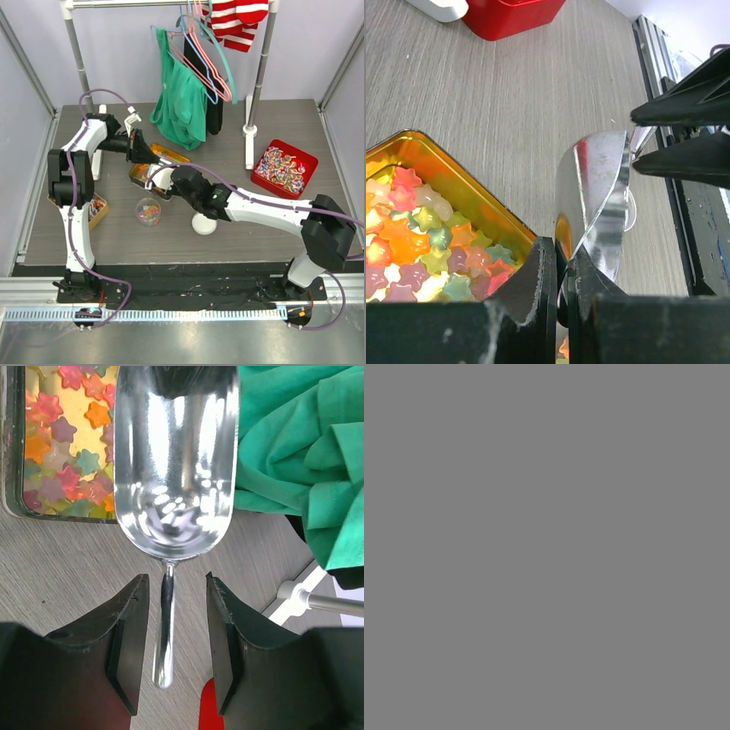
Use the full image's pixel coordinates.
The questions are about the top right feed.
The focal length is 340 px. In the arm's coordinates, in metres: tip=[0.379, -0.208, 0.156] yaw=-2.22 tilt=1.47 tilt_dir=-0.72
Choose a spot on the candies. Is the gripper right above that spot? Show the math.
Candies: at (379, 248)
Where the gripper would land: (560, 247)
Offset right in the picture: about -0.066 m
Offset up in the picture: about 0.036 m
Picture right, in the arm's axes = (cos(yaw), sin(yaw)) = (cos(-2.22), sin(-2.22)) = (-0.605, -0.797)
Picture up, in the arm's axes = (-sin(yaw), cos(yaw)) = (0.797, -0.605)
Move = offset right * picture right + offset up * picture up = -0.066 * (-0.605, -0.797) + 0.036 * (0.797, -0.605) = (0.069, 0.031) m
New position = tip + move = (0.379, -0.208) + (0.069, 0.031) = (0.448, -0.177) m
Length of the move = sqrt(0.069^2 + 0.031^2) = 0.076 m
Lined up (within 0.02 m)? 0.076 >= 0.02, so no
